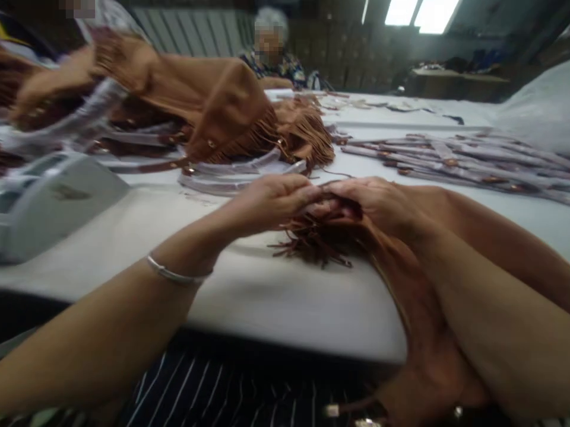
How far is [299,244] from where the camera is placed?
0.939 feet

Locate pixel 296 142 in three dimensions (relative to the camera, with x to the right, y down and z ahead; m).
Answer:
(0.030, -0.240, 0.481)

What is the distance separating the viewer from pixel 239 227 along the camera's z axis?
17.5 centimetres

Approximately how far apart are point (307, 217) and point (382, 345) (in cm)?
21.6

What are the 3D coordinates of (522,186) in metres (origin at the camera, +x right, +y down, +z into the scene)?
(0.551, -0.083, 0.364)

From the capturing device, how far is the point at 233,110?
16.12 inches

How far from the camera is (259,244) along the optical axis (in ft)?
0.994

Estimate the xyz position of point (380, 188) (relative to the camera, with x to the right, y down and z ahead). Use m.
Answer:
(0.093, -0.032, 0.172)

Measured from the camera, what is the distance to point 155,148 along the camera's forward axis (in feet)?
1.929

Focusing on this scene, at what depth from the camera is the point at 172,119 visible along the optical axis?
1.644 ft

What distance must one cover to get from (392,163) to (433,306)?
442 mm

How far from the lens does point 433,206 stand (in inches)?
10.10

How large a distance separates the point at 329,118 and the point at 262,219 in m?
0.899

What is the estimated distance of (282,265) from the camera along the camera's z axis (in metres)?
0.265

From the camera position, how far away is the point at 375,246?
251 mm

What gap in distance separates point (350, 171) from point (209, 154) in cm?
33.0
